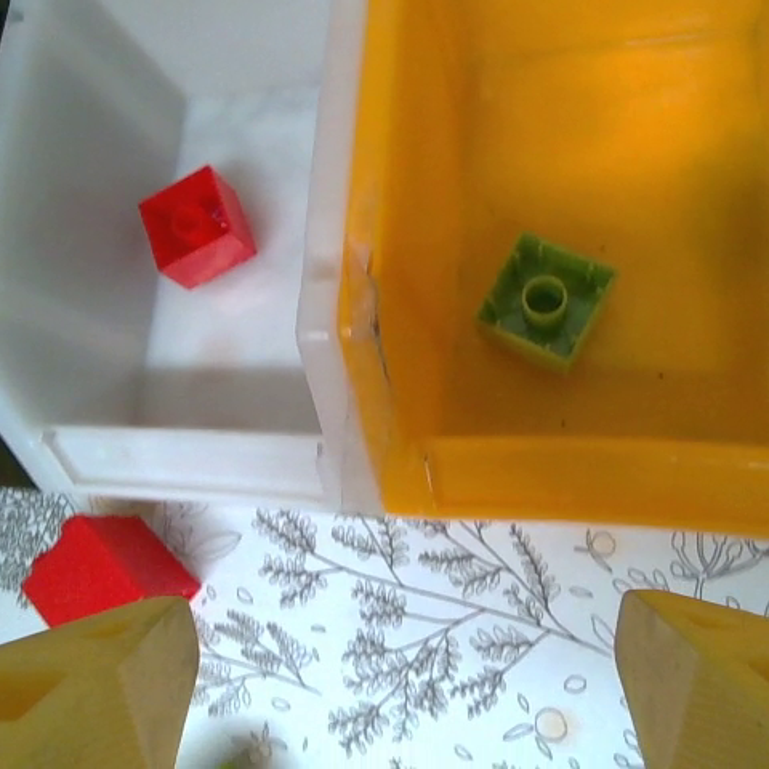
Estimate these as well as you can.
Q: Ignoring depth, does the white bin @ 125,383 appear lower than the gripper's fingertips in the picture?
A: No.
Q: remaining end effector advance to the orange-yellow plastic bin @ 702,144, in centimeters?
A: It's 14.8 cm.
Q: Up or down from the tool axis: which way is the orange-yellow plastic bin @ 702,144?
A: Go up.
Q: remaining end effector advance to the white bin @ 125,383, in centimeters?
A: It's 14.3 cm.
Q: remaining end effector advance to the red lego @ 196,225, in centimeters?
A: It's 15.9 cm.
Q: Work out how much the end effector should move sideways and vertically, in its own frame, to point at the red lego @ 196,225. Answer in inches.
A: You'd move 2.9 in to the left and 1.1 in up.
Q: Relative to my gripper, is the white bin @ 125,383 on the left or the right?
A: Left, I think.
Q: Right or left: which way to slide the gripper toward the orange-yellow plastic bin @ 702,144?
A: Confirmed: right.
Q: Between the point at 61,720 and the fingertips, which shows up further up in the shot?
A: In the shot, the fingertips appear further up.
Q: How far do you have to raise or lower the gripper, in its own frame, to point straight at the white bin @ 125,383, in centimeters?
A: Shift 2.7 cm down.
